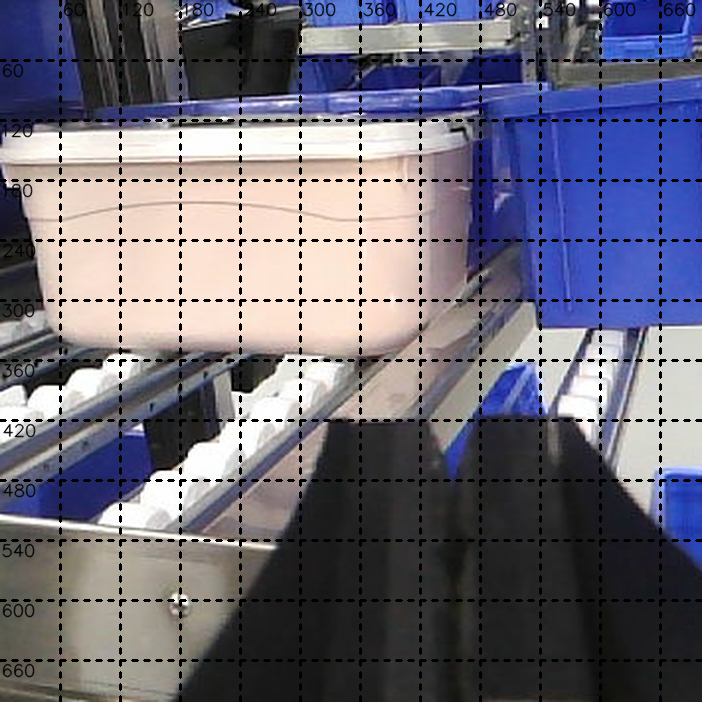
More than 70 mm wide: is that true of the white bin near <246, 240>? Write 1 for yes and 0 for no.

1

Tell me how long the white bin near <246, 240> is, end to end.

296 mm

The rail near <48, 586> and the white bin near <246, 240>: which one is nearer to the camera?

the rail

